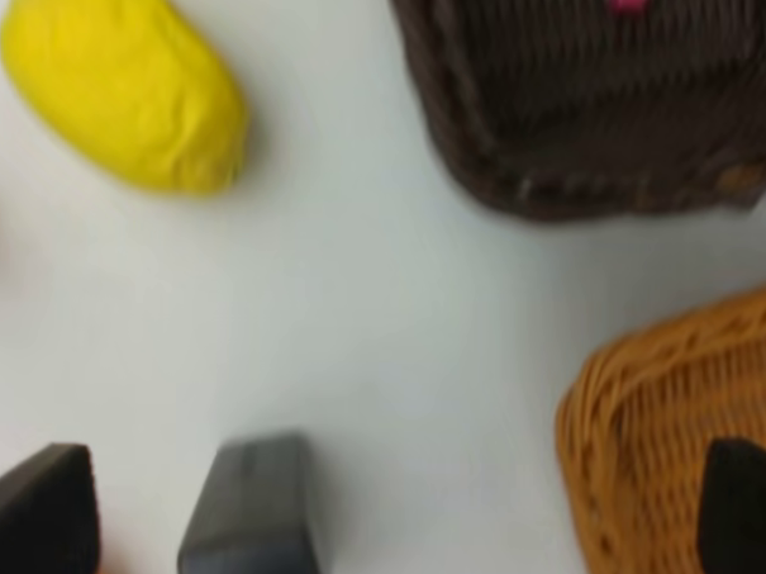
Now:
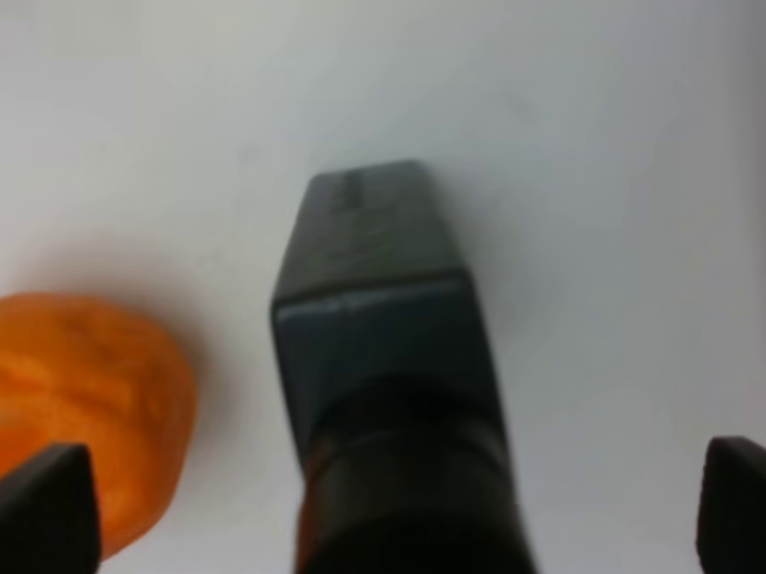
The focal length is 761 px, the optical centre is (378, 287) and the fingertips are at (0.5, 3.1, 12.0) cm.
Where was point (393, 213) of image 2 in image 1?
[272, 481]
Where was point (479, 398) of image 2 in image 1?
out of view
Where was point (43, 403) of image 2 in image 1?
out of view
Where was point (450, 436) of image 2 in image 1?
out of view
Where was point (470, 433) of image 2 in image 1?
out of view
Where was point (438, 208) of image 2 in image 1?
[305, 473]
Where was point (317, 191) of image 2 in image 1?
[223, 460]
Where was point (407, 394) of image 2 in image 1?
out of view
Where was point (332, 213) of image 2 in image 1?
[231, 478]
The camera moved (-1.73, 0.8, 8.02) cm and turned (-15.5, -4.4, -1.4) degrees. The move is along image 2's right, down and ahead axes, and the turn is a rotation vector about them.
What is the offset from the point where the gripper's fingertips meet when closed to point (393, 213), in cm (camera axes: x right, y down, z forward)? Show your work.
In image 1: (272, 481)
Lens distortion: small
Corrected for the turn = (272, 481) rotated by (15.5, 4.4, 1.4) degrees = (332, 269)
Parallax in x = 332 - 393 = -61 px
Pixels from centre = 332 - 378 = -46 px
Depth = (focal length * move right - pixels from centre * move ahead) / parallax = (761 * (-1.73) - (-46) * 8.02) / (-61) = (-1316.53 - (-368.92)) / (-61) = -947.61 / (-61) = 15.5 cm
Right of the camera = (x - centre x) * depth / focal length = (393 - 378) * 15.5 / 761 = 0.3 cm
Down from the camera = (y - centre y) * depth / focal length = (213 - 287) * 15.5 / 761 = -1.5 cm
Offset = (right, down, depth) - fingertips = (0.3, -1.5, 15.5) - (0.5, 3.1, 12.0) = (-0.2, -4.6, 3.5) cm
Would closing now pinch that exact spot? no
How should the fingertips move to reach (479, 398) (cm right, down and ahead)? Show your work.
In image 1: out of view, so can't triangulate
Estimated depth ~ 12.2 cm
Right of the camera = (x - centre x) * depth / focal length = (479 - 378) * 12.2 / 761 = 1.6 cm
Down from the camera = (y - centre y) * depth / focal length = (398 - 287) * 12.2 / 761 = 1.8 cm
Offset = (right, down, depth) - fingertips = (1.6, 1.8, 12.2) - (0.5, 3.1, 12.0) = (1.1, -1.3, 0.2) cm
Would closing now pinch that exact spot? maybe
